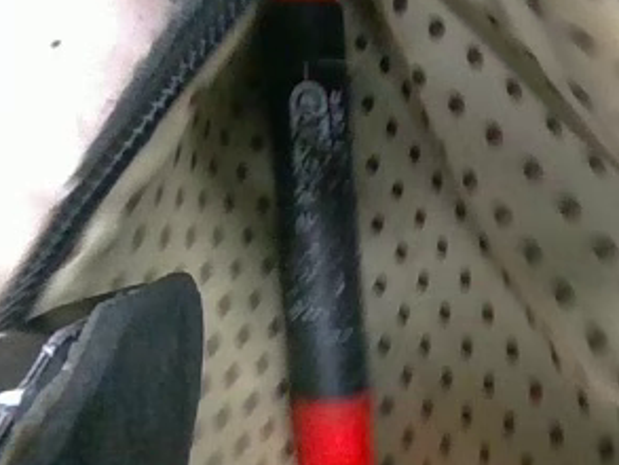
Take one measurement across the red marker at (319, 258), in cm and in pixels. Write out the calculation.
Actual size ≈ 1.6 cm
Edges: (279, 262), (357, 256)
Size in the image = √((357 - 279)² + (262 - 256)²) = 78 px
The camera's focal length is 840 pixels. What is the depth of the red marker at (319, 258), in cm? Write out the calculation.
Depth = focal length · actual size / size in the image = 840 · 1.6 / 78 = 17.2 cm
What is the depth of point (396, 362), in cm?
18.3
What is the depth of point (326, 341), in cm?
17.5
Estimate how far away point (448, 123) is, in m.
0.151
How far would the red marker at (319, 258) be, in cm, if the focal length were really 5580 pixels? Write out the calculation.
Depth = focal length · actual size / size in the image = 5580 · 1.6 / 78 = 114.5 cm
